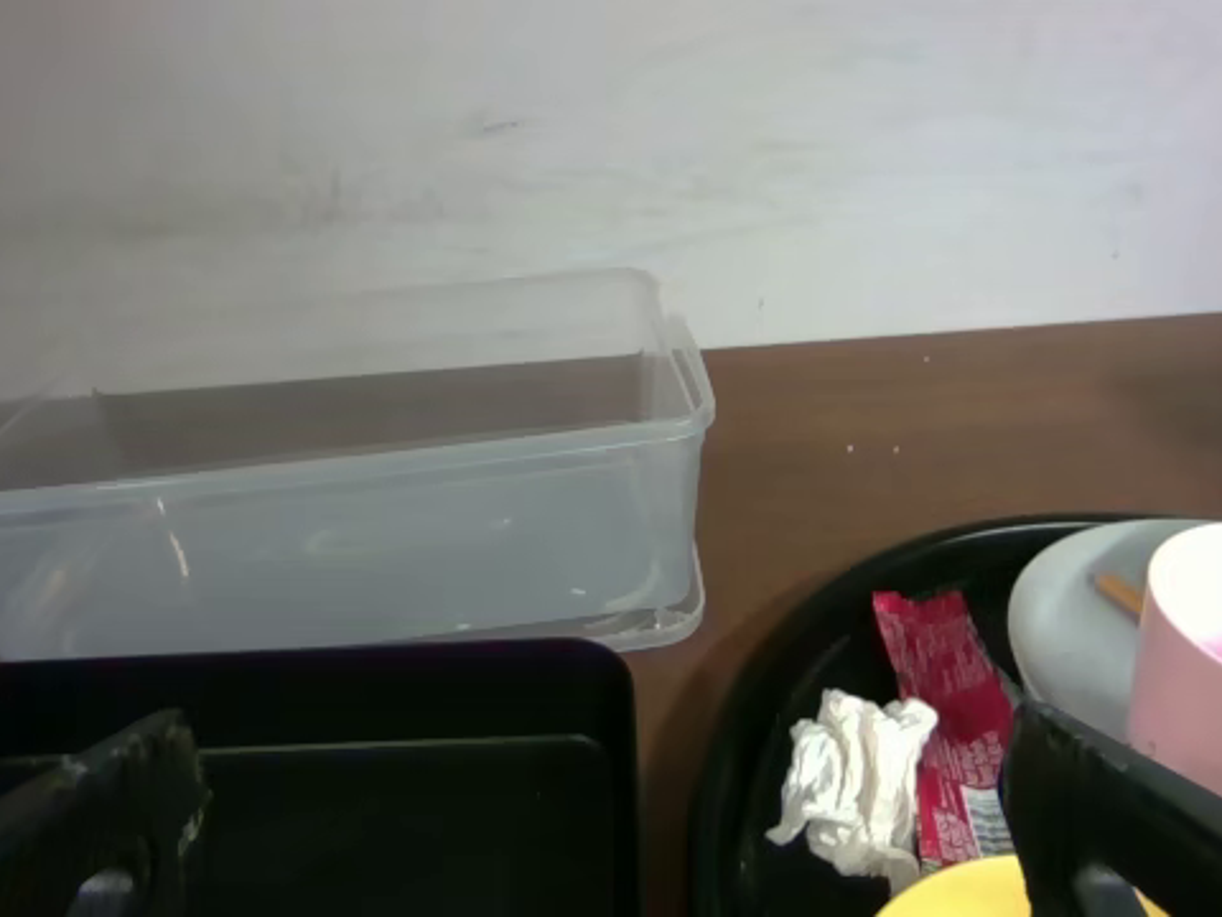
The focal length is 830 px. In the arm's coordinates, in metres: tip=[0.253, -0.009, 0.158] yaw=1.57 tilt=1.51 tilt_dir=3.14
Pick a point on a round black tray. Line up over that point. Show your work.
Round black tray: at (754, 877)
Going straight down, the gripper lands: below the image
Error right in the image ≈ 0.037 m
Error up in the image ≈ 0.094 m
Image right, in the arm's axes = (cos(yaw), sin(yaw)) = (cos(1.57), sin(1.57)) = (0.001, 1.000)
Image up, in the arm's axes = (-sin(yaw), cos(yaw)) = (-1.000, 0.001)
Move = error right × image right + error up × image up = 0.037 × (0.001, 1.000) + 0.094 × (-1.000, 0.001) = (-0.094, 0.037) m
Goal = tip + move = (0.253, -0.009) + (-0.094, 0.037) = (0.159, 0.028) m
Length of the move = √((-0.094)² + 0.037²) = 0.101 m
Lined up to begin with (within 0.02 m)? 0.101 ≥ 0.02, so no
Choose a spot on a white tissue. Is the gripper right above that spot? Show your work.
White tissue: at (856, 750)
Going straight down, the gripper lands: below the image
Error right in the image ≈ 0.075 m
Error up in the image ≈ 0.125 m
Image right, in the arm's axes = (cos(yaw), sin(yaw)) = (cos(1.57), sin(1.57)) = (0.001, 1.000)
Image up, in the arm's axes = (-sin(yaw), cos(yaw)) = (-1.000, 0.001)
Move = error right × image right + error up × image up = 0.075 × (0.001, 1.000) + 0.125 × (-1.000, 0.001) = (-0.125, 0.075) m
Goal = tip + move = (0.253, -0.009) + (-0.125, 0.075) = (0.128, 0.066) m
Length of the move = √((-0.125)² + 0.075²) = 0.146 m
Lined up (within 0.02 m)? 0.146 ≥ 0.02, so no
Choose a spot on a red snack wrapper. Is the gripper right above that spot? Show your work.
Red snack wrapper: at (930, 640)
Going straight down, the gripper lands: below the image
Error right in the image ≈ 0.121 m
Error up in the image ≈ 0.185 m
Image right, in the arm's axes = (cos(yaw), sin(yaw)) = (cos(1.57), sin(1.57)) = (0.001, 1.000)
Image up, in the arm's axes = (-sin(yaw), cos(yaw)) = (-1.000, 0.001)
Move = error right × image right + error up × image up = 0.121 × (0.001, 1.000) + 0.185 × (-1.000, 0.001) = (-0.185, 0.121) m
Goal = tip + move = (0.253, -0.009) + (-0.185, 0.121) = (0.068, 0.112) m
Length of the move = √((-0.185)² + 0.121²) = 0.221 m
Lined up (within 0.02 m)? 0.221 ≥ 0.02, so no
